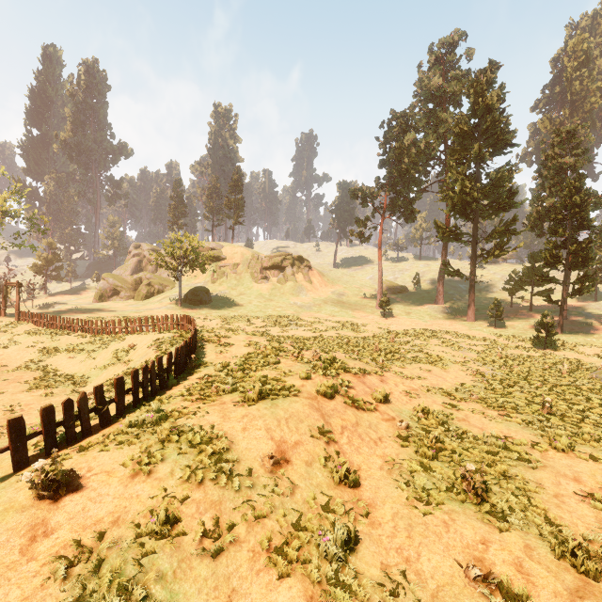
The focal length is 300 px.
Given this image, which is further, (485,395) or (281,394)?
(485,395)

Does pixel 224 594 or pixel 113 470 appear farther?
pixel 113 470

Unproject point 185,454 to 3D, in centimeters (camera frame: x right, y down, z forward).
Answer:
(-265, 354, 692)

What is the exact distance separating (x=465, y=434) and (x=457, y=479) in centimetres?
313

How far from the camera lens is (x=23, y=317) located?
28.9 m

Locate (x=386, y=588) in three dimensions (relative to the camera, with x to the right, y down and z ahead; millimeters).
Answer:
(1350, 4557, 4773)

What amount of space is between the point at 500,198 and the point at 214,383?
4104 centimetres

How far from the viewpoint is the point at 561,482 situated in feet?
25.5

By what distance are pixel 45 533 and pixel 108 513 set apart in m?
0.91

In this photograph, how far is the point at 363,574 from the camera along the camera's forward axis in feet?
16.3

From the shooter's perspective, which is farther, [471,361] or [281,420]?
[471,361]

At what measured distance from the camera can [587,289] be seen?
31.3 m

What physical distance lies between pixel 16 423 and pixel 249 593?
6.35 meters

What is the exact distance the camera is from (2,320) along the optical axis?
28922 mm

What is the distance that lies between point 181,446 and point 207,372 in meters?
5.83

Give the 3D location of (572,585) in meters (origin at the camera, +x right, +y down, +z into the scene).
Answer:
(4.45, 4.67, 4.94)

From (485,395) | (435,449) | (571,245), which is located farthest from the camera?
(571,245)

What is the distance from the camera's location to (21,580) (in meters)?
4.39

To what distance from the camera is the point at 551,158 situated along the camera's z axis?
37.7 meters

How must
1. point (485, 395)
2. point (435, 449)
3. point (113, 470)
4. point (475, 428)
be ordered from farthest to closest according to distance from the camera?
1. point (485, 395)
2. point (475, 428)
3. point (435, 449)
4. point (113, 470)

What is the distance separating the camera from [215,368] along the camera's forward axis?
1307 centimetres

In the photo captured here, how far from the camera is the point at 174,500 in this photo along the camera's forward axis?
19.3ft

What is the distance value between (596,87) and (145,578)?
9458cm
